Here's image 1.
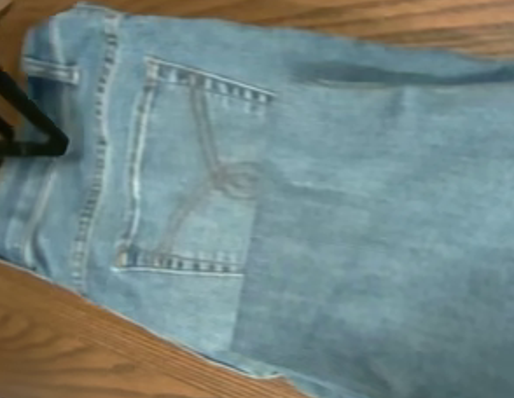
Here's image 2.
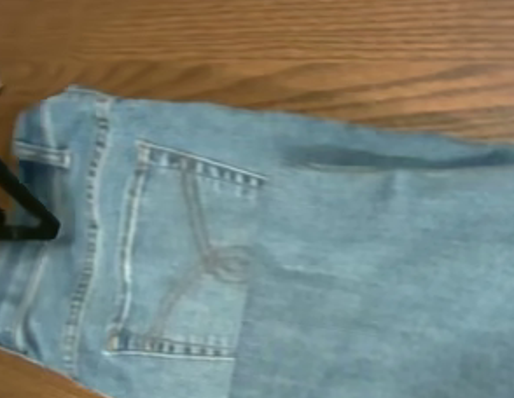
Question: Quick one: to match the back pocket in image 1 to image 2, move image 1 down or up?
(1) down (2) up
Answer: (1)

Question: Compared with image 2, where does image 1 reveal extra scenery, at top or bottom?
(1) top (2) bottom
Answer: (2)

